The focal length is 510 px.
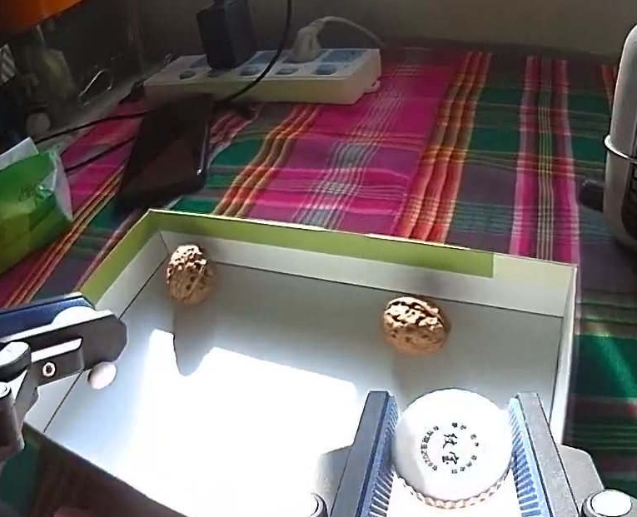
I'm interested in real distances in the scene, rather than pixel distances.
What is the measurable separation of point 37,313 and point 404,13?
488mm

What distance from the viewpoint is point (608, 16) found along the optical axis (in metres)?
0.422

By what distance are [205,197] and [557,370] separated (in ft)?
0.861

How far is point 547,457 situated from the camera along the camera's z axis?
0.269ft

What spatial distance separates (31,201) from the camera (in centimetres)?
34.9

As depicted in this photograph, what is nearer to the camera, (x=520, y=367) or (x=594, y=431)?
(x=594, y=431)

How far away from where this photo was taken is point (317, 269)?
271 millimetres

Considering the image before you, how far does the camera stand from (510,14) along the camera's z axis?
0.472 meters

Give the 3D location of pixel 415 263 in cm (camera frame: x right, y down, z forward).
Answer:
(4.6, 0.2, 23.9)

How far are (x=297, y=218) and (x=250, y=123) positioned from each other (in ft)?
0.516

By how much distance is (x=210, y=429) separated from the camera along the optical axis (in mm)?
221

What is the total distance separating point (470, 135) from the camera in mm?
365

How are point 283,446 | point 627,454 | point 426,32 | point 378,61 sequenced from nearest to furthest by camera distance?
point 627,454 < point 283,446 < point 378,61 < point 426,32

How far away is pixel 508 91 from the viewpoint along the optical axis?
1.356ft

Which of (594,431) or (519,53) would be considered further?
(519,53)

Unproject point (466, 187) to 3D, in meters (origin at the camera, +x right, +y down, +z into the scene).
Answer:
(0.093, -0.046, 0.314)

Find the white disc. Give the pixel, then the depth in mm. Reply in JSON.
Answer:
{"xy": [447, 445], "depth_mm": 102}

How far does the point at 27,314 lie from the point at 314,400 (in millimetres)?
128
